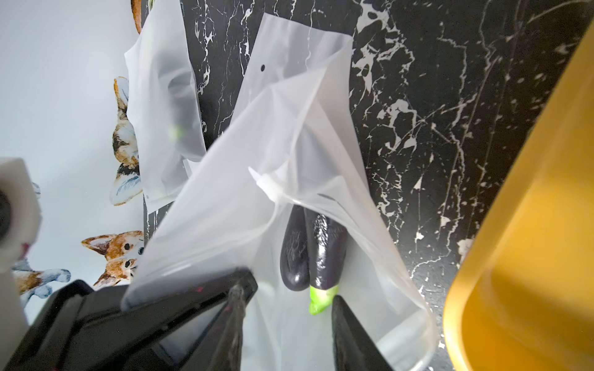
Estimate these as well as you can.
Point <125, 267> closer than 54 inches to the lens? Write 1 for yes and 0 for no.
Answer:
1
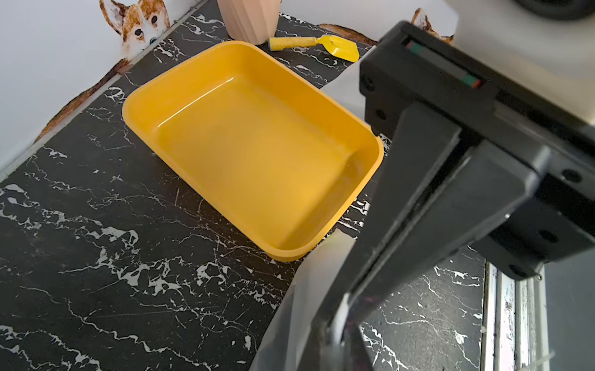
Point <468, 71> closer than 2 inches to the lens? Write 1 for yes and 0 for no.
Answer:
0
